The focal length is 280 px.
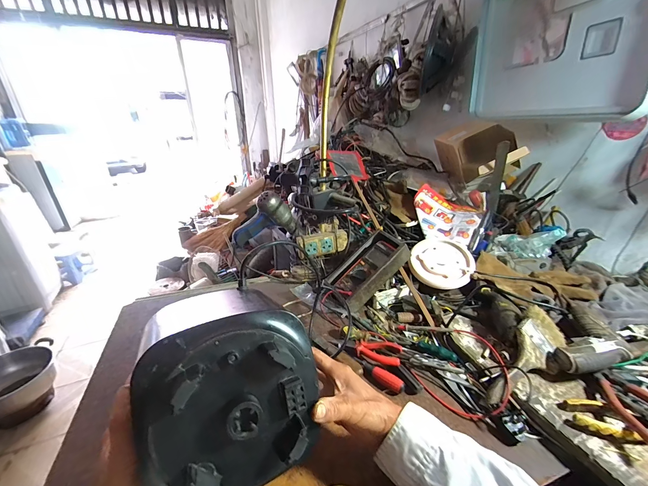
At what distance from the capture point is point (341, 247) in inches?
29.97

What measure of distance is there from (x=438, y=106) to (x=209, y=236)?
72.33 inches

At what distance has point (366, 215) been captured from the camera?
35.38 inches

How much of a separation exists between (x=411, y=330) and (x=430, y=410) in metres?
0.17

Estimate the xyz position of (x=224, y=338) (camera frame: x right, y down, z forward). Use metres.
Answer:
(-0.095, 0.091, 0.268)

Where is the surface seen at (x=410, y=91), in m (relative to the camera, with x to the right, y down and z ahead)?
(0.380, -0.665, 1.230)

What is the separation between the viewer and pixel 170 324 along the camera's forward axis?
357 millimetres

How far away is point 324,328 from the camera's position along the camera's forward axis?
0.62 meters

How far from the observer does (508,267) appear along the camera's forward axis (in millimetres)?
749

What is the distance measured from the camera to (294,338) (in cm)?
30.2

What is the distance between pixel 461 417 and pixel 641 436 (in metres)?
0.21

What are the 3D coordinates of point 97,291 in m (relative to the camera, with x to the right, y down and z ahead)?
(-1.728, 0.369, 2.143)

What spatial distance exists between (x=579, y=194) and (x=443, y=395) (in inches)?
36.86

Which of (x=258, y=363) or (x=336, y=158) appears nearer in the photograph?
(x=258, y=363)

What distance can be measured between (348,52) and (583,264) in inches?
74.58

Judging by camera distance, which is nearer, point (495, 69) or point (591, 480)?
point (591, 480)

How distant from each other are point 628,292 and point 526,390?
397mm

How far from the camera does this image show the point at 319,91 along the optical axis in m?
2.24

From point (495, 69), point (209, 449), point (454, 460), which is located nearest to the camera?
point (209, 449)

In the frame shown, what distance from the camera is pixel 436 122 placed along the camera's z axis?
1.27 meters

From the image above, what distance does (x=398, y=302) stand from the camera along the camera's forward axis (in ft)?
2.29

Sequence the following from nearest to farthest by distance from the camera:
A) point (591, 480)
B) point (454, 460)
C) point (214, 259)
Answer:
point (454, 460)
point (591, 480)
point (214, 259)

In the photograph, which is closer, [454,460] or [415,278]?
[454,460]
